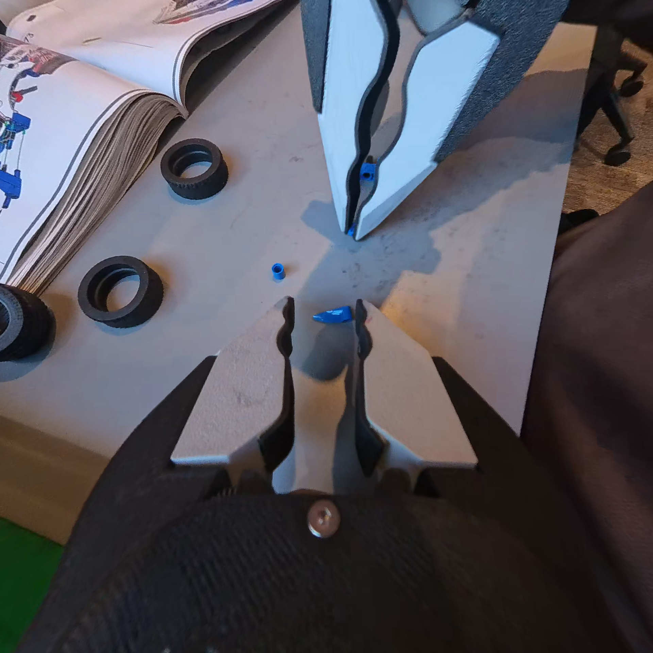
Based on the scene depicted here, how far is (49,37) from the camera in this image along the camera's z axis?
231 mm

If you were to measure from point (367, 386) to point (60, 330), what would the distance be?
0.195m

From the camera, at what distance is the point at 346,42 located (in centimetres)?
11.0

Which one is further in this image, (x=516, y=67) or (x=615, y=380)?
(x=615, y=380)

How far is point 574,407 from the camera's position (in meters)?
0.127

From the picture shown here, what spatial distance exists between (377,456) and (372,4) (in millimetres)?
154

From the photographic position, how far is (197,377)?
0.085 meters

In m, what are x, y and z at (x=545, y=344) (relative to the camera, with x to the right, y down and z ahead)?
(0.122, 0.010, 0.153)

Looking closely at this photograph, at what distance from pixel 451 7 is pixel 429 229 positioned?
0.098 meters

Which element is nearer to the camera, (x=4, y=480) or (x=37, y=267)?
(x=4, y=480)

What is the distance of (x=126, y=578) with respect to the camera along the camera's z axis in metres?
0.043

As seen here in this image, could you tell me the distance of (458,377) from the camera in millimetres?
86

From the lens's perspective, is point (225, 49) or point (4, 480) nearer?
point (4, 480)

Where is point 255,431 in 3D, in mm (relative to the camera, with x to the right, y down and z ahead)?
(-18, 26, 69)

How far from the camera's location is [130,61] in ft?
0.683

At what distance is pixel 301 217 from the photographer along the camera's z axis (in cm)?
18.8

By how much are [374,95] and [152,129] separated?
16.9 cm

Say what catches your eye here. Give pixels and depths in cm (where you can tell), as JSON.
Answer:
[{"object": "counter", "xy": [247, 198], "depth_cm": 19.5}, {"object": "open manual", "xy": [88, 106], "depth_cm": 17.4}, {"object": "tiny blue ring", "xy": [278, 272]}, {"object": "blue wedge", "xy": [332, 314], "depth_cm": 15.9}]
